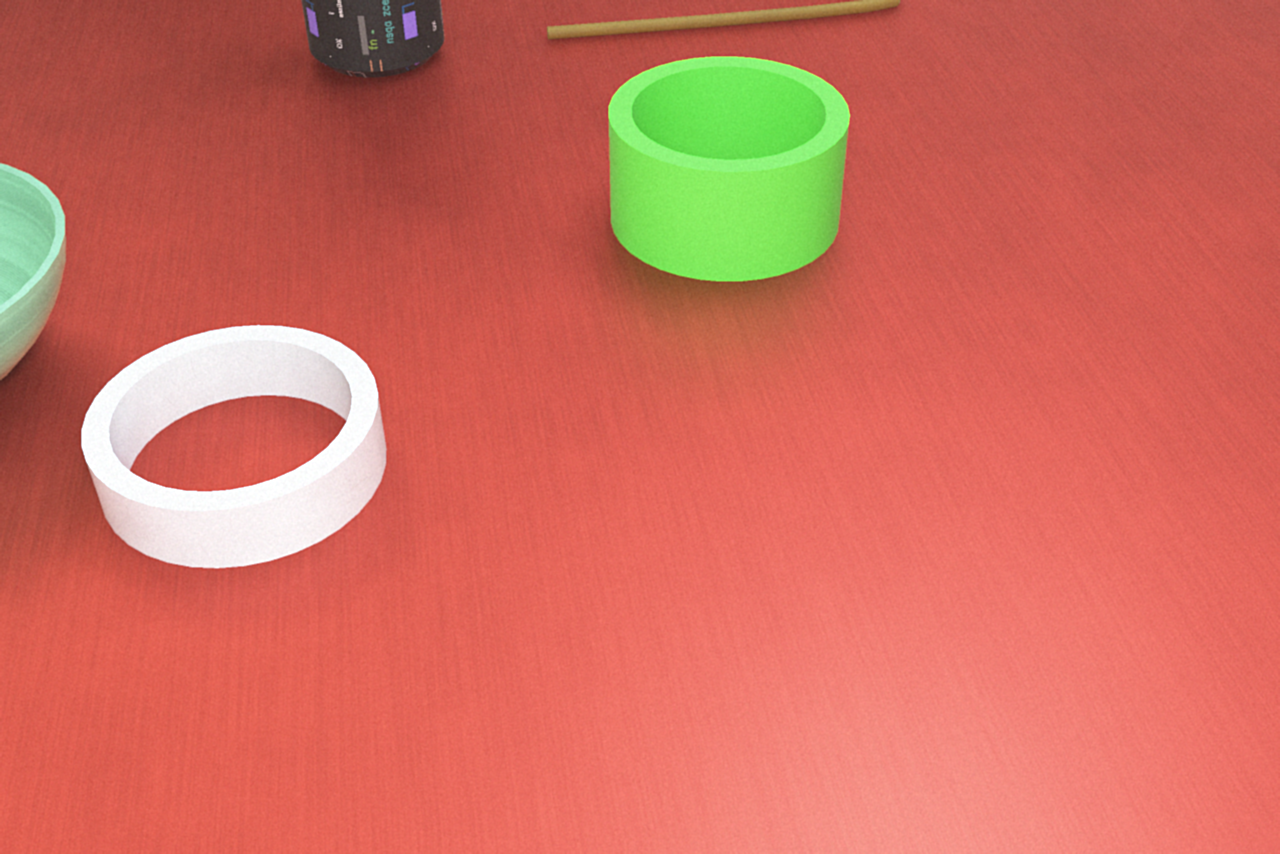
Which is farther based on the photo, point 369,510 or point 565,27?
point 565,27

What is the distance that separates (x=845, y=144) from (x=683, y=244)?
74mm

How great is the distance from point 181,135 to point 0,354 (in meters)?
0.208

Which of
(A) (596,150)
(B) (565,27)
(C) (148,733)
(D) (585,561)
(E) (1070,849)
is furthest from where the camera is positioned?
(B) (565,27)

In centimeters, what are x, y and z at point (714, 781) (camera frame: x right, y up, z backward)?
(2.0, -9.3, -37.9)

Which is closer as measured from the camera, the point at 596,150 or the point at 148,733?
the point at 148,733

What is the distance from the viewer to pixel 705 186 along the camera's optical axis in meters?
0.530

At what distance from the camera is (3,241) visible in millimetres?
534

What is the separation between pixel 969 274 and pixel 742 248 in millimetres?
90

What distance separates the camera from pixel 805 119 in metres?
0.584

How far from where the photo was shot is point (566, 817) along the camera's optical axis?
37.1 centimetres

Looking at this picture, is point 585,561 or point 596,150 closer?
point 585,561

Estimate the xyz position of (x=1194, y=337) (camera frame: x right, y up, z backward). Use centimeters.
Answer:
(20.3, 3.3, -52.7)

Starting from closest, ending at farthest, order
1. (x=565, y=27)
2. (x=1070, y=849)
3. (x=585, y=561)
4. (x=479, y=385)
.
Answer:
(x=1070, y=849), (x=585, y=561), (x=479, y=385), (x=565, y=27)

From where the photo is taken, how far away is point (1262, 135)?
641mm

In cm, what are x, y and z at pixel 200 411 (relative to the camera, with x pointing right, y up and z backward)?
(-15.2, 0.5, -49.7)

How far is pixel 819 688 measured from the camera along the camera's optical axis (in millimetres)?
403

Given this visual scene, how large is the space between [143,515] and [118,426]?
0.047m

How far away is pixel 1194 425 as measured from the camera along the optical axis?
1.603 feet

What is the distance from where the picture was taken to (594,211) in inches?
23.43

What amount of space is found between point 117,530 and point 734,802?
21.2 centimetres

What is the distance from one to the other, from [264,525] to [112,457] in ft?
0.177

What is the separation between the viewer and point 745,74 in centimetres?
59.1
